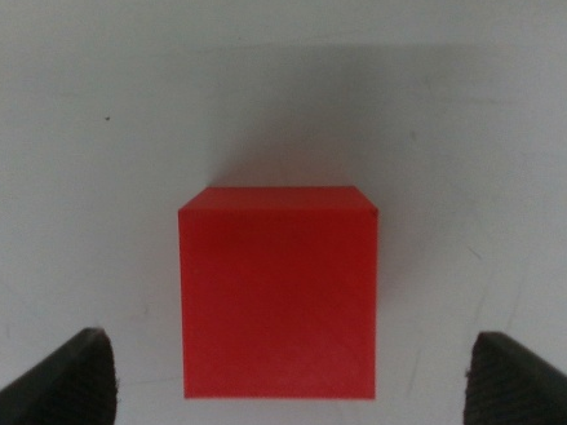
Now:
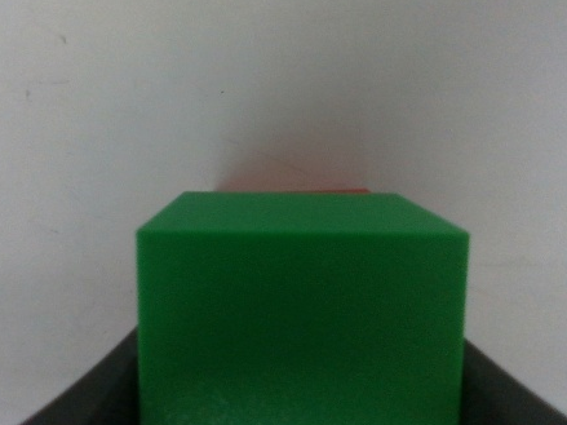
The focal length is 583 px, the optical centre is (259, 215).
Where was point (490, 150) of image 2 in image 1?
out of view
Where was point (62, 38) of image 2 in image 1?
out of view
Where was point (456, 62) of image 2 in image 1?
out of view
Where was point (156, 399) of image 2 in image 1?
moved
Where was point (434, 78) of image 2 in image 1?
out of view
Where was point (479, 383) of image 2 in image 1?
on the gripper
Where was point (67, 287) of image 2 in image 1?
out of view
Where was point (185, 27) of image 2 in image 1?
out of view
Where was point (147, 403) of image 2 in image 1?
on the gripper
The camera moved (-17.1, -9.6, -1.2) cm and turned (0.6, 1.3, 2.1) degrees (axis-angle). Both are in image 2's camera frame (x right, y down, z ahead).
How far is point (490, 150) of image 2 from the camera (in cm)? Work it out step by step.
Match in image 1: out of view, so can't triangulate
Depth ~ 18.8 cm
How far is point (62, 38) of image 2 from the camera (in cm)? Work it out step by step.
Match in image 1: out of view, so can't triangulate
Depth ~ 18.0 cm
